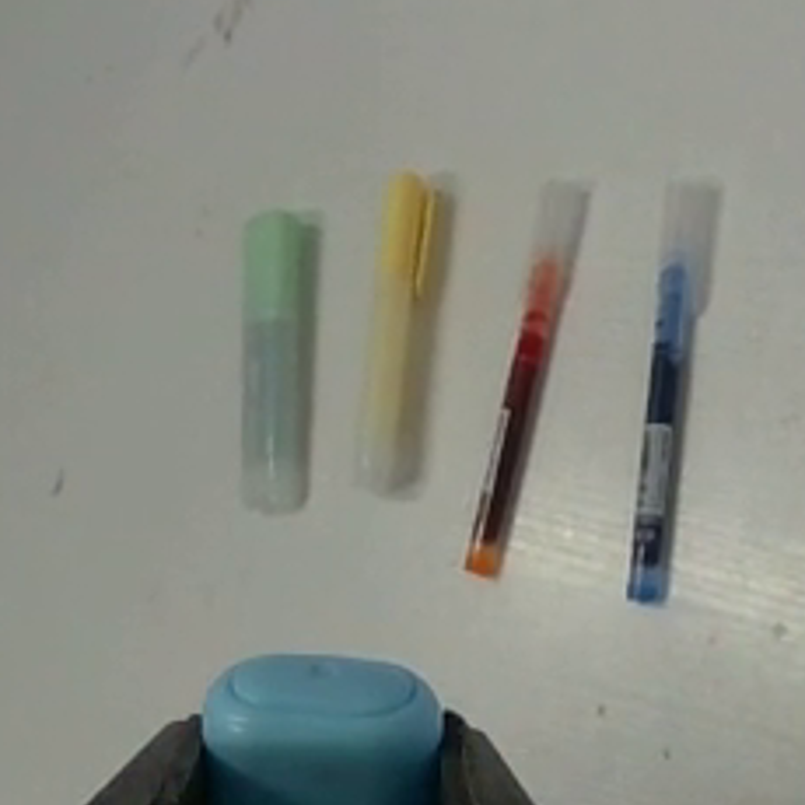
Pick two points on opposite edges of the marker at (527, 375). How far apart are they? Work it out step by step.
True size ≈ 14.3 cm
Endpoints: (485, 576), (568, 182)
Size in the image = sqrt((568 - 485)^2 + (576 - 182)^2) = 403 px
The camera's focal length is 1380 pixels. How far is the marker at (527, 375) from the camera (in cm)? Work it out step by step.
Depth = focal length * true size / size in the image = 1380 * 14.3 / 403 = 49.0 cm
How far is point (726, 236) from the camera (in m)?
0.454
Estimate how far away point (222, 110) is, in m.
0.587
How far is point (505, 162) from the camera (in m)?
0.505
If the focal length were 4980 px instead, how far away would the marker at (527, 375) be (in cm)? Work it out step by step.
Depth = focal length * true size / size in the image = 4980 * 14.3 / 403 = 176.7 cm
